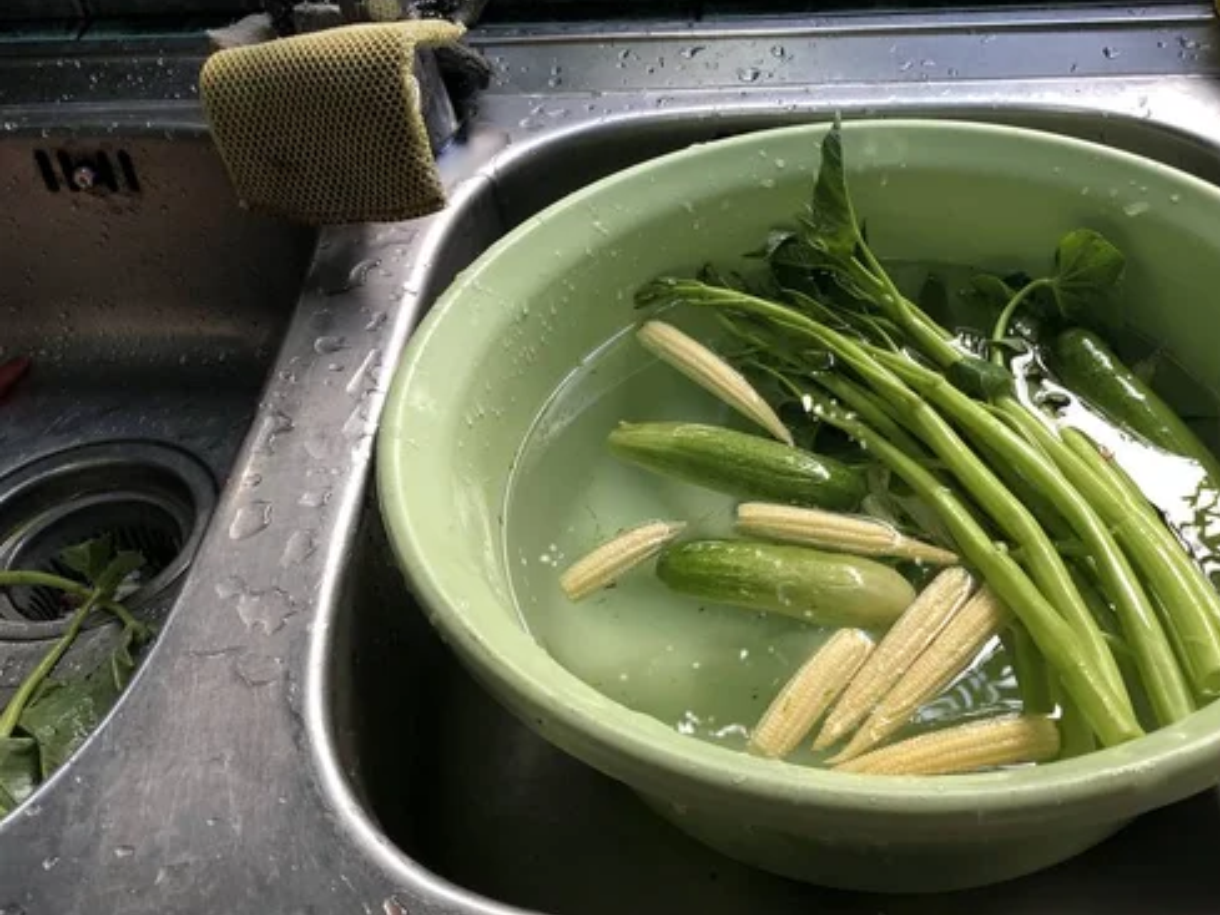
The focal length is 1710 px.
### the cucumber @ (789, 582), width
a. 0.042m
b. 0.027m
b.

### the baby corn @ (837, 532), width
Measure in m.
0.014m

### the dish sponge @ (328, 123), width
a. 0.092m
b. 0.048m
a.

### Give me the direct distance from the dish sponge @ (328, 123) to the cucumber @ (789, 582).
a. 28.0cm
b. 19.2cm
a.

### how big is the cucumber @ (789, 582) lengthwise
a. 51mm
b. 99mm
b.

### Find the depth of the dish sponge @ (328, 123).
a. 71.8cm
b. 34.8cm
a.

